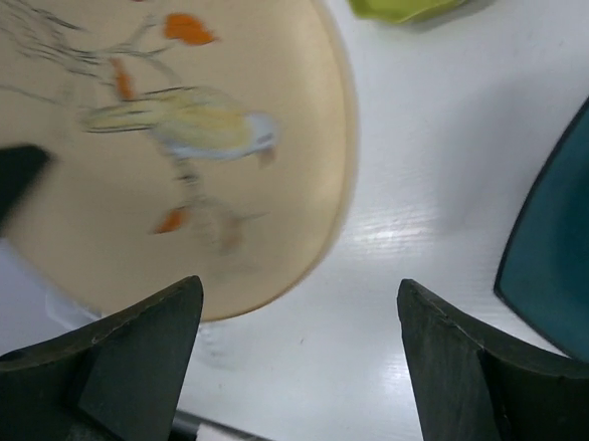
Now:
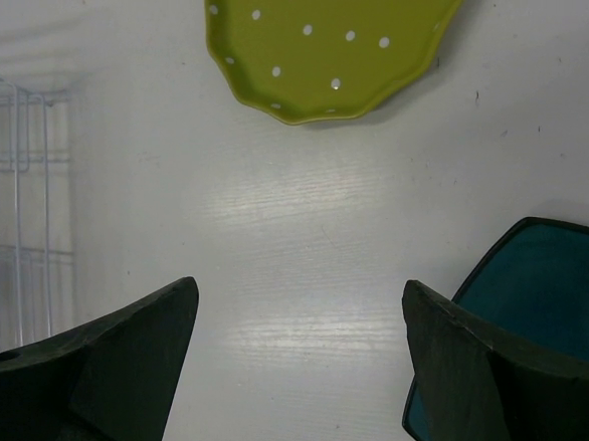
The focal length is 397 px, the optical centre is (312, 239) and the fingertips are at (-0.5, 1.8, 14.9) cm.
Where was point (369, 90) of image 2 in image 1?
out of view
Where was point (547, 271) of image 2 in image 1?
out of view
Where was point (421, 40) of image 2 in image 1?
out of view
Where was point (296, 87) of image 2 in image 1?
out of view
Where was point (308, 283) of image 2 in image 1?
[409, 173]
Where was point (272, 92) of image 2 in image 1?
[384, 8]
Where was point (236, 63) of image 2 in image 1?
out of view
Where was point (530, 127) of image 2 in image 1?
out of view
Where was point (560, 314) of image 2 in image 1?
out of view
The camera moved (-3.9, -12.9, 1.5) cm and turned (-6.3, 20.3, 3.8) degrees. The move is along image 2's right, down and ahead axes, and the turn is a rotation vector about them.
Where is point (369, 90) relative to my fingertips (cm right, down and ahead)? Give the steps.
In image 1: out of view, so can't triangulate
Depth by eye ≈ 27.5 cm
Right of the camera = (x − centre x) × depth ÷ focal length = (369 − 312) × 27.5 ÷ 397 = 3.9 cm
Down from the camera = (y − centre y) × depth ÷ focal length = (90 − 239) × 27.5 ÷ 397 = -10.3 cm
Offset = (right, down, depth) − fingertips = (3.9, -10.3, 27.5) − (-0.5, 1.8, 14.9) = (4.4, -12.1, 12.6) cm
Between the fingers? no
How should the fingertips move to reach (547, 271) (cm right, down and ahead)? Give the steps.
In image 1: out of view, so can't triangulate
Depth by eye ≈ 23.4 cm
Right of the camera ≈ 14.0 cm
Down from the camera ≈ 2.0 cm
Offset = (right, down, depth) − fingertips = (14.0, 2.0, 23.4) − (-0.5, 1.8, 14.9) = (14.5, 0.2, 8.5) cm
Between the fingers? no
